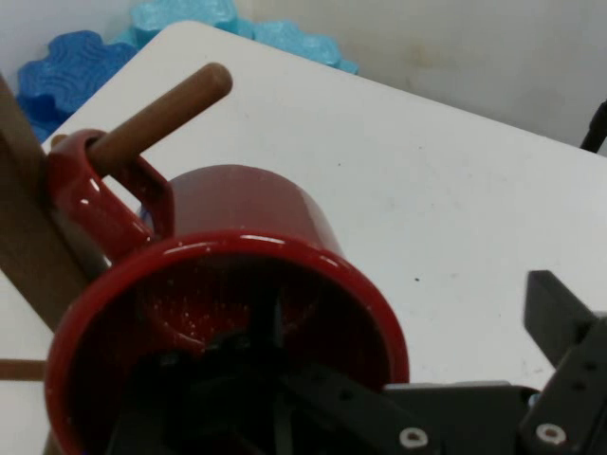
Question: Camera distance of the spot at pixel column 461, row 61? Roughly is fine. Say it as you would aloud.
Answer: one hundred one centimetres

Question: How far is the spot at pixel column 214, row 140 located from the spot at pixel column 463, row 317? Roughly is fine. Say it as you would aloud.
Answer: twenty-eight centimetres

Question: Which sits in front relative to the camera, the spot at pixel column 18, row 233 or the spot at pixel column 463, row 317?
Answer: the spot at pixel column 18, row 233

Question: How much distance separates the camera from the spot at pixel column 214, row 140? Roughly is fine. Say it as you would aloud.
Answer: fifty-five centimetres

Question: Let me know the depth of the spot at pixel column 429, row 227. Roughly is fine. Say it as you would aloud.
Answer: forty-eight centimetres

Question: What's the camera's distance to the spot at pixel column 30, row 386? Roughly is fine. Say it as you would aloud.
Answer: thirty-nine centimetres

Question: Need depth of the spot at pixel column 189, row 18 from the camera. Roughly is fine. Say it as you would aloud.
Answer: seventy-one centimetres

